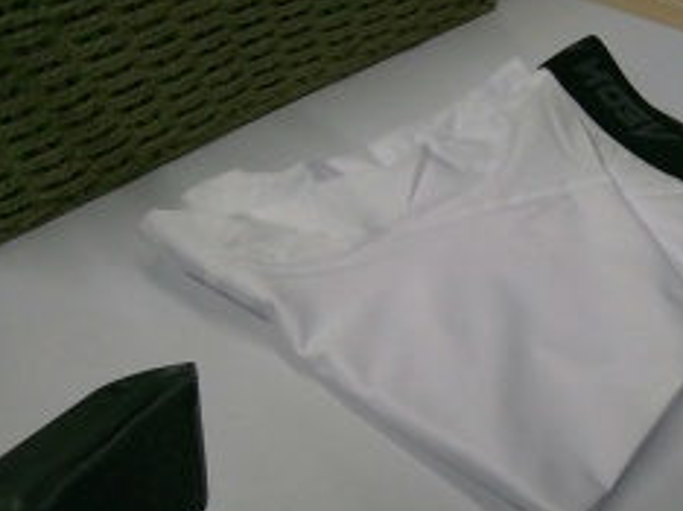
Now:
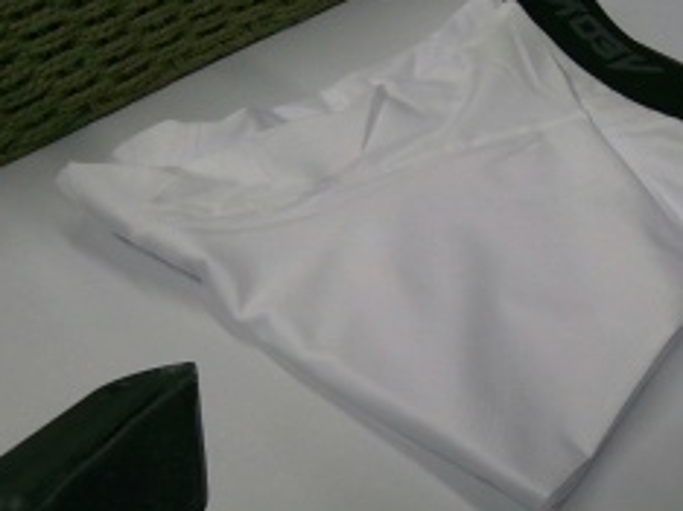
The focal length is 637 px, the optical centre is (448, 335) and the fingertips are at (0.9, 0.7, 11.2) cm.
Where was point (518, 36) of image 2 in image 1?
[550, 102]
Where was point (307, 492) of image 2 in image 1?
out of view
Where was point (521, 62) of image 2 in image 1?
[552, 127]
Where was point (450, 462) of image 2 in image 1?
[488, 490]
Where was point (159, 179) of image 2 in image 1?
[229, 226]
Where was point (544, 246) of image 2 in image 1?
[571, 299]
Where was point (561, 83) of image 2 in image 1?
[589, 147]
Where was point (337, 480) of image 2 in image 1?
[387, 502]
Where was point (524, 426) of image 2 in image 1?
[551, 460]
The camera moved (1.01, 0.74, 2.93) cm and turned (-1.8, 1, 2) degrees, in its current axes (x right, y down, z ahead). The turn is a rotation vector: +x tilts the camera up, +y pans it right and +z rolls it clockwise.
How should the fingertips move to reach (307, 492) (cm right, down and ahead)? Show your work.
Match in image 1: out of view, so can't triangulate
Depth: about 17.6 cm
Right of the camera = (x - centre x) * depth / focal length = (307 - 448) * 17.6 / 637 = -3.9 cm
Down from the camera = (y - centre y) * depth / focal length = (492 - 335) * 17.6 / 637 = 4.3 cm
From the fingertips = (right, down, depth) - fingertips = (-3.9, 4.3, 17.6) - (0.9, 0.7, 11.2) = (-4.8, 3.6, 6.4) cm
Between the fingers? no
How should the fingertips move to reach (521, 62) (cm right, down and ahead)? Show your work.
Match in image 1: (552, 127)
Lens distortion: small
With the camera's turn undone = (552, 127) rotated by (1.8, -1, -2) degrees = (534, 102)
Shift in y = 102 - 62 = 40 px
Pixels from centre = 102 - 335 = -233 px
Depth = (focal length * move down - pixels from centre * move ahead) / shift = (637 * 0.74 - (-233) * 2.93) / 40 = (471.38 - (-682.69)) / 40 = 1154.07 / 40 = 28.9 cm
Right of the camera = (x - centre x) * depth / focal length = (521 - 448) * 28.9 / 637 = 3.3 cm
Down from the camera = (y - centre y) * depth / focal length = (62 - 335) * 28.9 / 637 = -12.4 cm
From the fingertips = (right, down, depth) - fingertips = (3.3, -12.4, 28.9) - (0.9, 0.7, 11.2) = (2.4, -13.1, 17.7) cm
Between the fingers? no
